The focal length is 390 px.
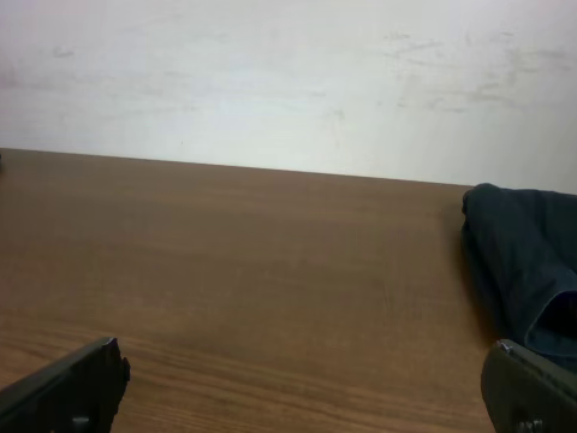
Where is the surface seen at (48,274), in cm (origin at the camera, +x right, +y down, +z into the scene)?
(-24.8, 6.0, 41.1)

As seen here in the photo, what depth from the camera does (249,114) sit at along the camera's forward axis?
616 mm

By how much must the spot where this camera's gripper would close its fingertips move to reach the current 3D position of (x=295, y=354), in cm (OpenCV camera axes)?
(0.2, 7.6, 21.9)

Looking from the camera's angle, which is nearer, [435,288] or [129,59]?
[435,288]

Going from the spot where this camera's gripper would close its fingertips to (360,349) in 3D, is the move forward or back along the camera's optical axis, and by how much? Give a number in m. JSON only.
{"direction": "forward", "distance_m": 0.221}

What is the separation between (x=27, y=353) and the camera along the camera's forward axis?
322mm

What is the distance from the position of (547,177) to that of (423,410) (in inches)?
17.60

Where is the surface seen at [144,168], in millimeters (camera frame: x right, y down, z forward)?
(-239, -79, 660)

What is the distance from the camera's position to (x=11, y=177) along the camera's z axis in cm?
63.7

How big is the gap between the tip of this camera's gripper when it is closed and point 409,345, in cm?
25.4

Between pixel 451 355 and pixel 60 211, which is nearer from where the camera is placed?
pixel 451 355

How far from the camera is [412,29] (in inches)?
19.83

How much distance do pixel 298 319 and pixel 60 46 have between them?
0.596 metres

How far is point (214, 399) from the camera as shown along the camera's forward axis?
27.9cm

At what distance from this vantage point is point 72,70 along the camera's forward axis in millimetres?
650

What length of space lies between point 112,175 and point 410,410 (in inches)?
21.99

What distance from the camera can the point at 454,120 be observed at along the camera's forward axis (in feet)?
1.792

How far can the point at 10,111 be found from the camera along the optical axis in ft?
2.355

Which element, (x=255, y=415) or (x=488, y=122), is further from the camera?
(x=488, y=122)

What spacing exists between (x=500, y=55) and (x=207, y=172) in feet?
1.493

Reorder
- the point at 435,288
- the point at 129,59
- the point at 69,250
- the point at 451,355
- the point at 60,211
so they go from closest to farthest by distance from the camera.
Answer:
the point at 451,355
the point at 435,288
the point at 69,250
the point at 60,211
the point at 129,59

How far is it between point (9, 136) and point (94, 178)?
0.265 meters

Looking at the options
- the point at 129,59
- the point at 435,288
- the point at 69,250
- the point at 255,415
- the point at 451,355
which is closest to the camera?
the point at 255,415

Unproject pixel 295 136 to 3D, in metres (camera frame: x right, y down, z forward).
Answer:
(0.011, -0.126, 0.614)

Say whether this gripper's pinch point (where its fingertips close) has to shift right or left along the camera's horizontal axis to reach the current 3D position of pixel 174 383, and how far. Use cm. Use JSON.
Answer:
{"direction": "left", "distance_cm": 8.7}

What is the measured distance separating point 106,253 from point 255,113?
304 millimetres

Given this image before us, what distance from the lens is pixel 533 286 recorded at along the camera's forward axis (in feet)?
0.934
